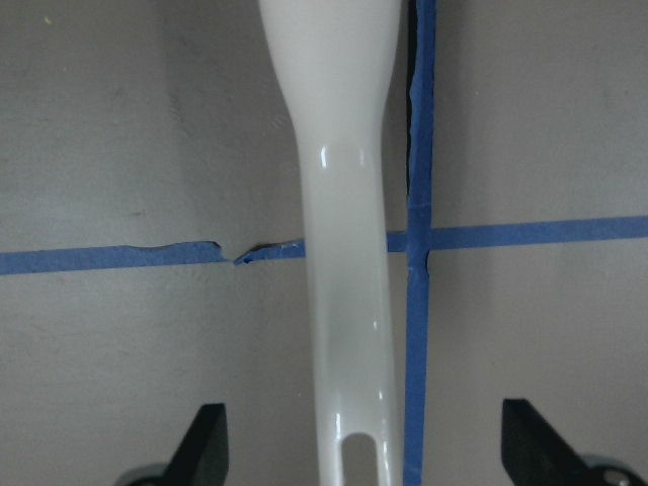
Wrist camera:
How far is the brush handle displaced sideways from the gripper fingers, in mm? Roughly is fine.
10 millimeters to the left.
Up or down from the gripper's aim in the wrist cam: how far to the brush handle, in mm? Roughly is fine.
111 millimeters up.
